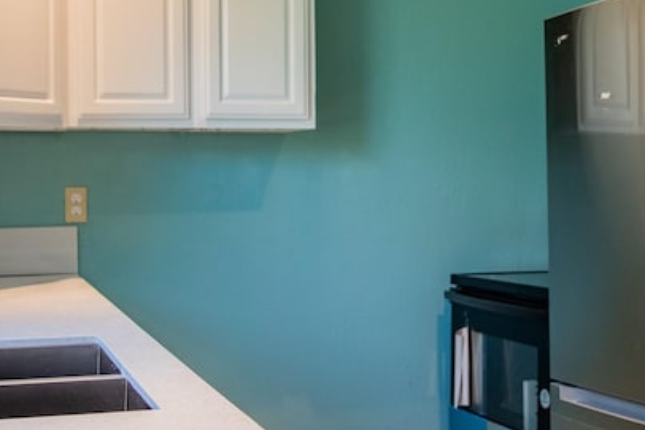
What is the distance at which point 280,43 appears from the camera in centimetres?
299

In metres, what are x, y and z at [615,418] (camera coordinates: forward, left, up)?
(2.55, -0.74, -0.51)

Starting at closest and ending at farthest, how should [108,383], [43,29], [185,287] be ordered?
[108,383] → [43,29] → [185,287]

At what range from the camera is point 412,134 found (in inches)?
137

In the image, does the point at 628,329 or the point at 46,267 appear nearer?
the point at 628,329

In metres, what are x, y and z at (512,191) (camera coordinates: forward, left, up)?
(3.60, -0.68, 0.08)

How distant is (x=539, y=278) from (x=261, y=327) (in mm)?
921

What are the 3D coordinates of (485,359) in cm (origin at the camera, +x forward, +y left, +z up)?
(320, -51, -46)

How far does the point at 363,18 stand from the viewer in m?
3.42

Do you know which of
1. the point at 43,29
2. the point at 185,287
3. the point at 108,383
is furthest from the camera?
the point at 185,287

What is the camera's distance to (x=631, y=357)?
2.49 m

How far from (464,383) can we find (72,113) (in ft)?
4.87

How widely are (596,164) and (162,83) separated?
4.01ft

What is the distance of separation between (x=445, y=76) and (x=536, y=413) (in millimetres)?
1226

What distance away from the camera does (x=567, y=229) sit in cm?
272

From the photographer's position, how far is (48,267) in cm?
311

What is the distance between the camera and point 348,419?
3.43 m

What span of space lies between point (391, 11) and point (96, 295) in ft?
4.84

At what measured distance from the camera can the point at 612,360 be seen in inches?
101

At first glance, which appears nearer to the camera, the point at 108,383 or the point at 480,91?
the point at 108,383

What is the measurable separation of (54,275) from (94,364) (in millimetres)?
1208

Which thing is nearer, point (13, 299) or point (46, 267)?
point (13, 299)

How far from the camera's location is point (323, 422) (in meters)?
3.40
